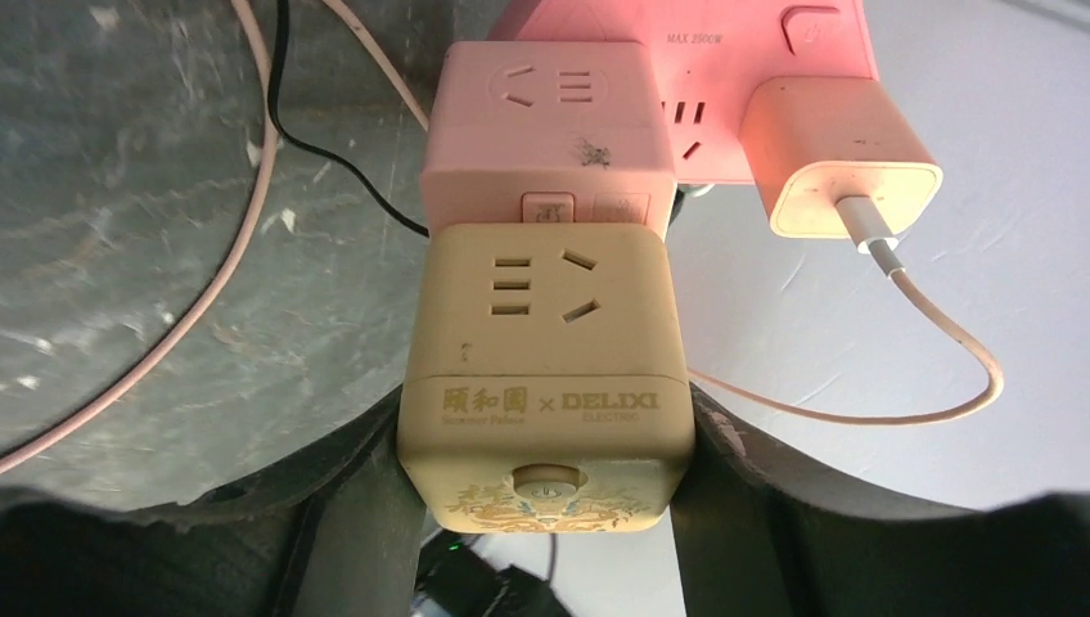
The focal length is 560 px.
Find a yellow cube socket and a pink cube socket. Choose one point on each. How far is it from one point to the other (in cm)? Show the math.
Yellow cube socket: pixel (548, 359), depth ≈ 10.6 cm
Pink cube socket: pixel (550, 135), depth ≈ 12.4 cm
Offset across the image ≈ 4.8 cm
Depth offset = 12.4 - 10.6 = 1.8 cm
Distance = √(offset across the image² + depth offset²) = √(4.8² + 1.8²) = 5.1 cm
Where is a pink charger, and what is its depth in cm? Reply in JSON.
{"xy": [843, 154], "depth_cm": 14.1}
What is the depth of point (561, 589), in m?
0.885
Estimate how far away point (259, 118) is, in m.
0.140
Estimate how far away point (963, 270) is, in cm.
62.7
